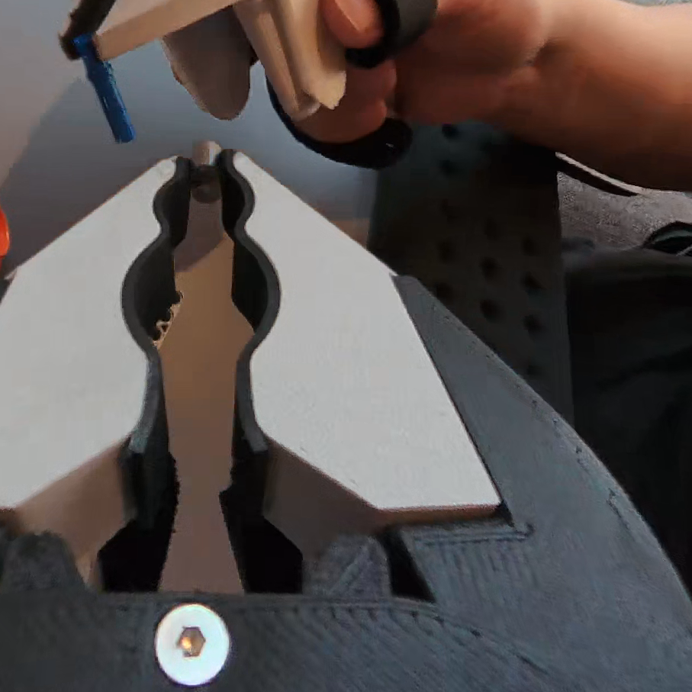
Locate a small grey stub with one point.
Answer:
(204,158)

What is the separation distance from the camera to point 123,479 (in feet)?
0.233

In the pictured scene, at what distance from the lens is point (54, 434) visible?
0.228ft

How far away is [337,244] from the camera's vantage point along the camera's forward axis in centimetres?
10.3

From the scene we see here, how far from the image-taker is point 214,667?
0.056 meters

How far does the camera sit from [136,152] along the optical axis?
234 millimetres

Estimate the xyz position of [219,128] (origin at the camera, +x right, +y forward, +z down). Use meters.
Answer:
(-0.058, 0.259, -0.098)

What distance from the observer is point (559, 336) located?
31.1 centimetres

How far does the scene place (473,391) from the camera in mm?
85

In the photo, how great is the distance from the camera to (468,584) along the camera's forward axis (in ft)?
0.221
